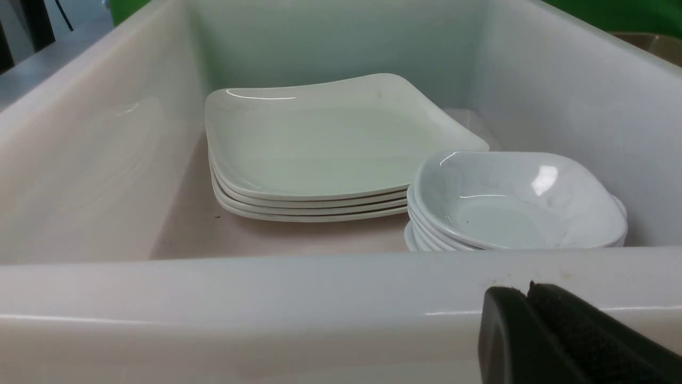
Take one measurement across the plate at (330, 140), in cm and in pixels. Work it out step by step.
Real span ≈ 23.3 cm
Edge pixels: (211, 151), (463, 126)
Span in pixels = √((463 − 211)² + (151 − 126)²) = 253 px
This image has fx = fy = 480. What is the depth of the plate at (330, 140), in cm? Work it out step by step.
Depth = focal length × real span / span in pixels = 480 × 23.3 / 253 = 44.2 cm
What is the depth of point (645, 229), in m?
0.310
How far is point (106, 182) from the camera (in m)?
0.324
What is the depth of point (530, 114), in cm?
46.3
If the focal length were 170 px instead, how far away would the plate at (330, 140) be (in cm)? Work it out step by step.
Depth = focal length × real span / span in pixels = 170 × 23.3 / 253 = 15.7 cm
